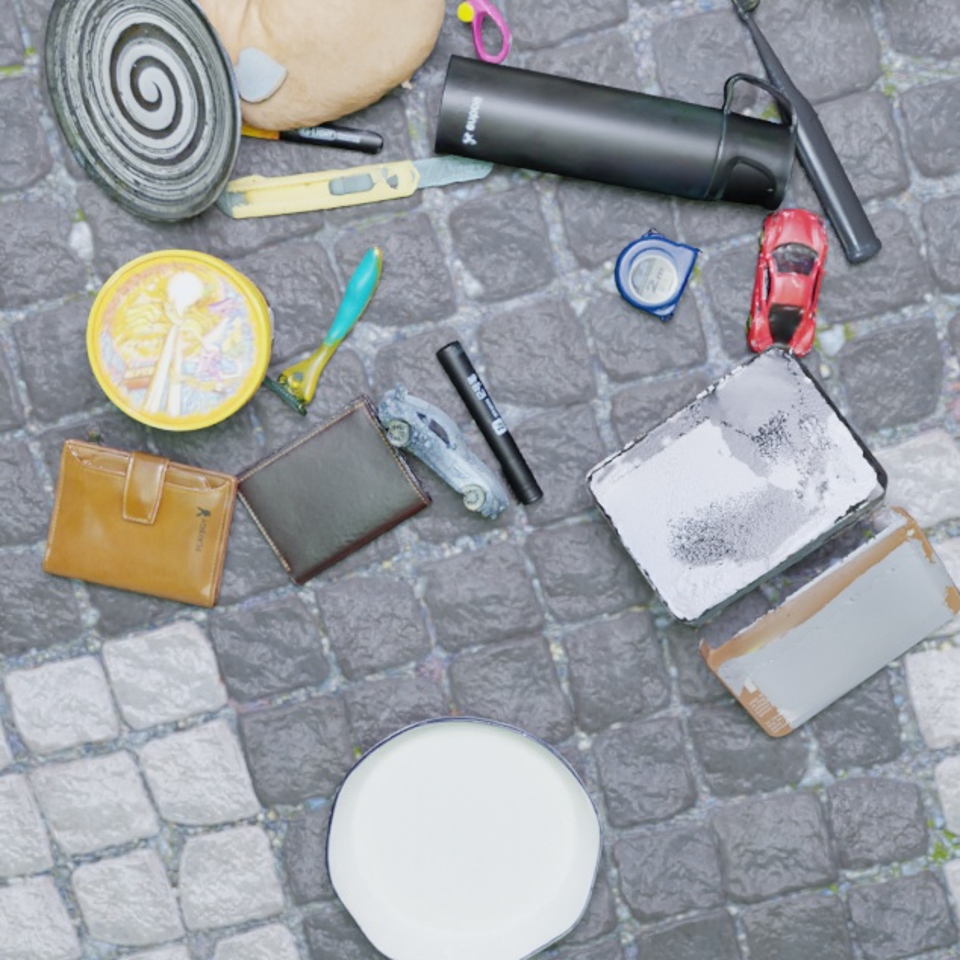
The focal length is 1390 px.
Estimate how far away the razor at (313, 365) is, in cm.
100.1
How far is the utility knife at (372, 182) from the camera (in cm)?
99.5
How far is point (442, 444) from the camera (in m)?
0.982
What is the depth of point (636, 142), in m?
0.924
